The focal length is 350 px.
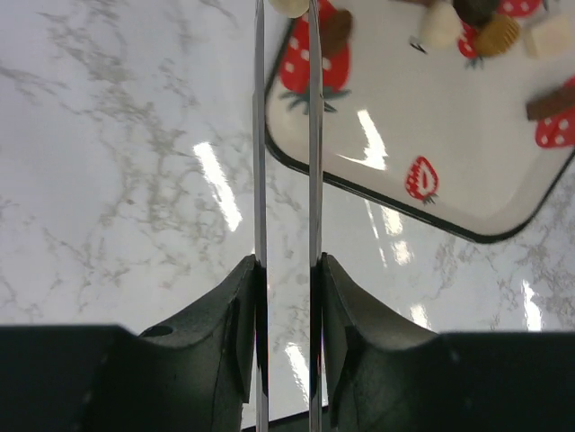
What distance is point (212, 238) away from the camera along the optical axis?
33.2cm

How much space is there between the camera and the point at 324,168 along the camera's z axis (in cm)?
30.7

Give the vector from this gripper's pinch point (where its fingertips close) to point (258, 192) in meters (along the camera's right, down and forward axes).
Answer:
(-0.029, -0.041, 0.165)

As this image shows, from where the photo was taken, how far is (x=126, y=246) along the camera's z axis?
332 millimetres

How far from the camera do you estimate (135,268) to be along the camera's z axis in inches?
13.39

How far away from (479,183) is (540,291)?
0.15m

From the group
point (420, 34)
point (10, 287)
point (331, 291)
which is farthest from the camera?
point (10, 287)

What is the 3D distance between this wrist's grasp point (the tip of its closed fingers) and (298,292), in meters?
0.21

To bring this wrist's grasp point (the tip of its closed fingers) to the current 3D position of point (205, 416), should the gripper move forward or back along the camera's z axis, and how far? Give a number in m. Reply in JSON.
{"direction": "back", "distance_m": 0.084}

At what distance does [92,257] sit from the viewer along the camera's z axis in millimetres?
335

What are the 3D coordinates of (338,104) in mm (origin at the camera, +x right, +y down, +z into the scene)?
(38, -93, 292)

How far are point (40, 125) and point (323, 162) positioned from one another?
0.24 metres

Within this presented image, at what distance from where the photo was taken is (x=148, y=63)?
0.28 meters

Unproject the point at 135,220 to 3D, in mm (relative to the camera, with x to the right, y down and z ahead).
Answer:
(-145, 2, 323)

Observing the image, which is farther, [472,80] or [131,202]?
[131,202]

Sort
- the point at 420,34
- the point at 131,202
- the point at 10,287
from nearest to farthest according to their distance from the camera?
the point at 420,34, the point at 131,202, the point at 10,287

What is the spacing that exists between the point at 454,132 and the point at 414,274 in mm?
140

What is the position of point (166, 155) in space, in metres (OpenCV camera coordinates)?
(-0.109, -0.054, 0.305)

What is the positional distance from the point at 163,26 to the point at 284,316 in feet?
0.93

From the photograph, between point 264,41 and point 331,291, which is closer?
point 331,291

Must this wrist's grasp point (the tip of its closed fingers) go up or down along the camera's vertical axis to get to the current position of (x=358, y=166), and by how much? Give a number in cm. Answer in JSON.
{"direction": "up", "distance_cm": 6.3}

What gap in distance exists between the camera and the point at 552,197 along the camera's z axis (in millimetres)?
329

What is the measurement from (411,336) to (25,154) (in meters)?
0.35

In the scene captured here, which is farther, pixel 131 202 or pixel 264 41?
pixel 131 202

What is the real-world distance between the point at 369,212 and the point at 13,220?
0.33 meters

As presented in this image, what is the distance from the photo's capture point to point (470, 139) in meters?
0.30

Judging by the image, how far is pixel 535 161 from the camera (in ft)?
1.03
